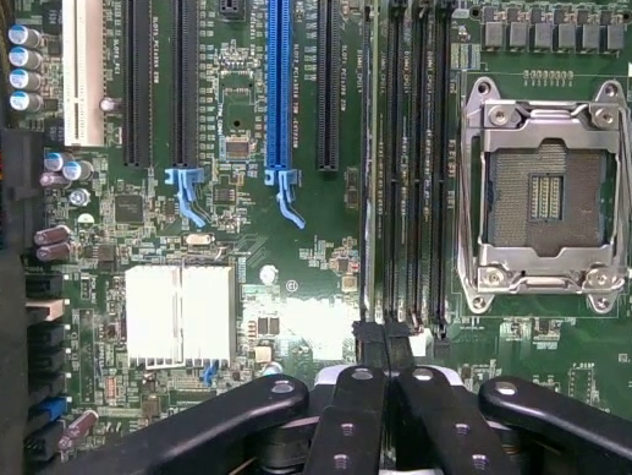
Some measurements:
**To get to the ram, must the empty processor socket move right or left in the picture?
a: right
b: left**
b

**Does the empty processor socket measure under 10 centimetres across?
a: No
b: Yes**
b

